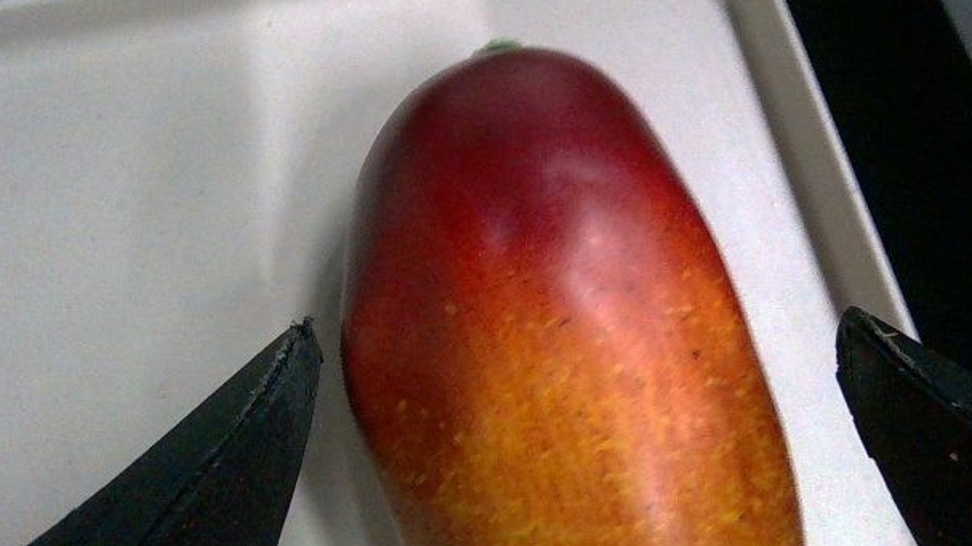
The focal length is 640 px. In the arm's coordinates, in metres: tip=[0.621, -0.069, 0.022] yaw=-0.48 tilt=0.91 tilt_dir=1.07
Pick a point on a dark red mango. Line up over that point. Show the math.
Dark red mango: at (558, 330)
Spot straight below the gripper: (573, 331)
Error right in the picture ≈ -0.004 m
Error up in the picture ≈ -0.003 m
Picture right, in the arm's axes = (cos(yaw), sin(yaw)) = (cos(-0.48), sin(-0.48)) = (0.887, -0.462)
Picture up, in the arm's axes = (-sin(yaw), cos(yaw)) = (0.462, 0.887)
Move = error right * picture right + error up * picture up = -0.004 * (0.887, -0.462) + (-0.003) * (0.462, 0.887) = (-0.005, -0.001) m
New position = tip + move = (0.621, -0.069) + (-0.005, -0.001) = (0.616, -0.070) m
Length of the move = sqrt((-0.005)^2 + (-0.001)^2) = 0.005 m
Lined up before the move (within 0.02 m)? 0.005 < 0.02, so yes
